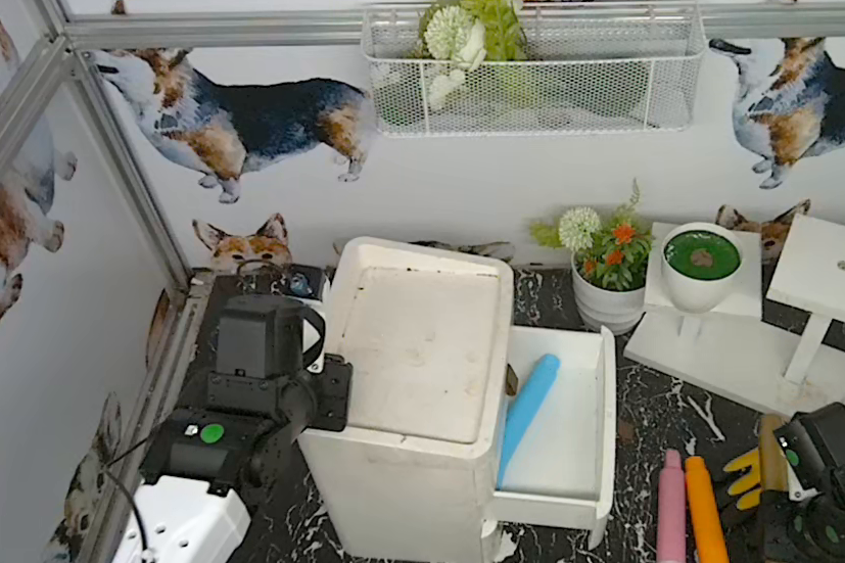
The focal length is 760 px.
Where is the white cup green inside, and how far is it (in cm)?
(700, 263), 92.5 cm
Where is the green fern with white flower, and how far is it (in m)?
(456, 43), 0.835 m
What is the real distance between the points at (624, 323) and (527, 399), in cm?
24.7
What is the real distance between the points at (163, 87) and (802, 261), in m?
0.86
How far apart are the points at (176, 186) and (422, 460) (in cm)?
67.0
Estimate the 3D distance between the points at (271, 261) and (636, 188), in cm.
61.1
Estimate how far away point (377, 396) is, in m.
0.79
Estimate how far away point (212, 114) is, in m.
1.05
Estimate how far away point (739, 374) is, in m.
1.07
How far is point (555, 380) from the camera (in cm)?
99.3
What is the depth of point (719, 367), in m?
1.10
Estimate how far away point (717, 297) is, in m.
0.95
